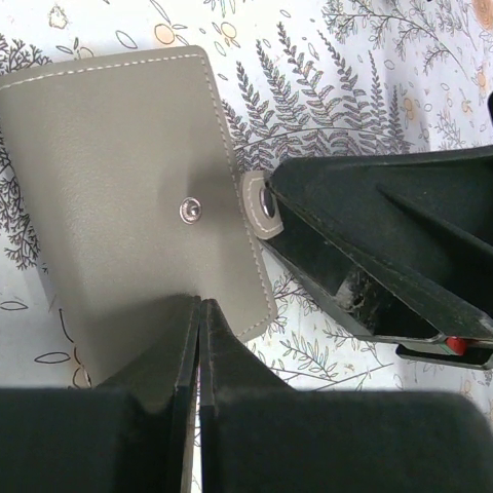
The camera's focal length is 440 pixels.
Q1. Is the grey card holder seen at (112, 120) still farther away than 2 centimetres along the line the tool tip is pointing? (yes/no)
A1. Yes.

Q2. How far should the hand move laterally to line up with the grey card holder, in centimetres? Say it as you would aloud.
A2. Three centimetres to the left.

